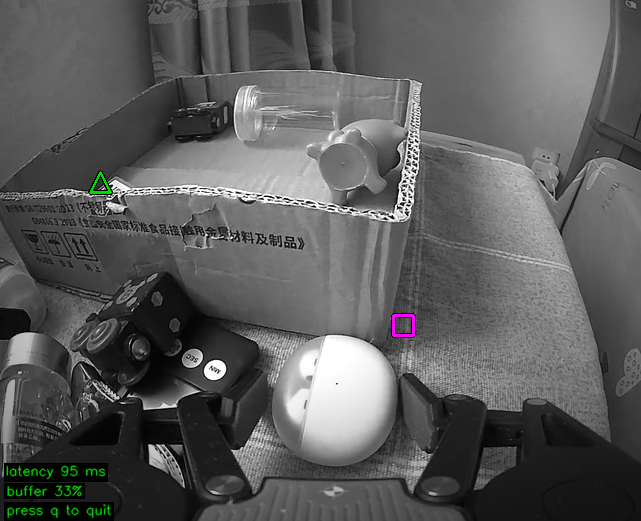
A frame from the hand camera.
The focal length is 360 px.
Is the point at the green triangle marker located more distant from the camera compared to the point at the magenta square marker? Yes
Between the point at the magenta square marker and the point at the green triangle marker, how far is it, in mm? Approx. 268 mm
